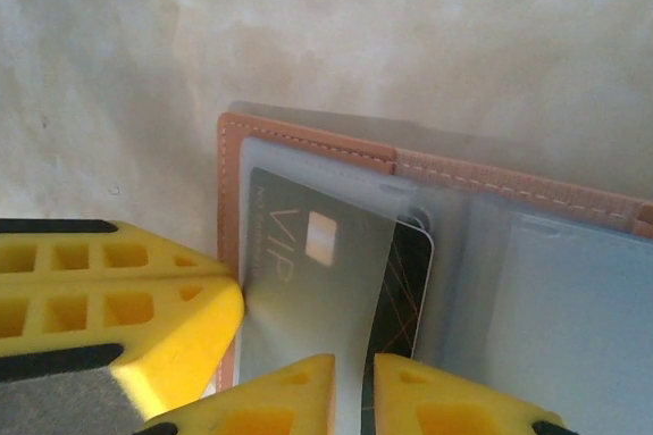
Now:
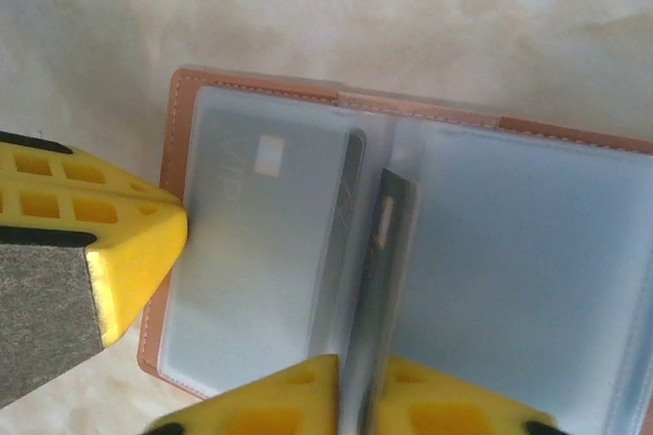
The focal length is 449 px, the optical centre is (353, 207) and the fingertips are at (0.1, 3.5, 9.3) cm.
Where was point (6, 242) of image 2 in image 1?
[17, 378]
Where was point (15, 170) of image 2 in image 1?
[48, 270]
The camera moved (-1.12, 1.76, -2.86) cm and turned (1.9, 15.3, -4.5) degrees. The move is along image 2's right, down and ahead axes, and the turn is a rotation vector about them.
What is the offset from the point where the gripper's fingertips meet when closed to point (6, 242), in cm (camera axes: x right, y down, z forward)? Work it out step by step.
Same point in image 1: (17, 378)
Lens distortion: small
Without the rotation = (17, 378) rotated by (-1.9, -15.3, 4.5) degrees = (-252, 410)
Parallax in x = -252 - 6 = -258 px
Pixels from centre = -252 - 353 = -605 px
Depth = (focal length * move right - pixels from centre * move ahead) / parallax = (449 * (-1.12) - (-605) * (-2.86)) / (-258) = (-502.88 - 1730.3) / (-258) = -2233.18 / (-258) = 8.7 cm
Right of the camera = (x - centre x) * depth / focal length = (6 - 353) * 8.7 / 449 = -6.7 cm
Down from the camera = (y - centre y) * depth / focal length = (242 - 207) * 8.7 / 449 = 0.7 cm
Offset = (right, down, depth) - fingertips = (-6.7, 0.7, 8.7) - (0.1, 3.5, 9.3) = (-6.8, -2.8, -0.6) cm
Would the fingertips close on that exact spot? no
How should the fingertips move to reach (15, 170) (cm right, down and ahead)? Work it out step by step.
Same point in image 1: (48, 270)
Lens distortion: small
Without the rotation = (48, 270) rotated by (-1.9, -15.3, 4.5) degrees = (-181, 268)
Parallax in x = -181 - 15 = -196 px
Pixels from centre = -181 - 353 = -534 px
Depth = (focal length * move right - pixels from centre * move ahead) / parallax = (449 * (-1.12) - (-534) * (-2.86)) / (-196) = (-502.88 - 1527.24) / (-196) = -2030.12 / (-196) = 10.4 cm
Right of the camera ≈ -8.0 cm
Down from the camera ≈ -0.8 cm
Offset = (right, down, depth) - fingertips = (-8.0, -0.8, 10.4) - (0.1, 3.5, 9.3) = (-8.1, -4.3, 1.1) cm
Would the fingertips close on that exact spot? no
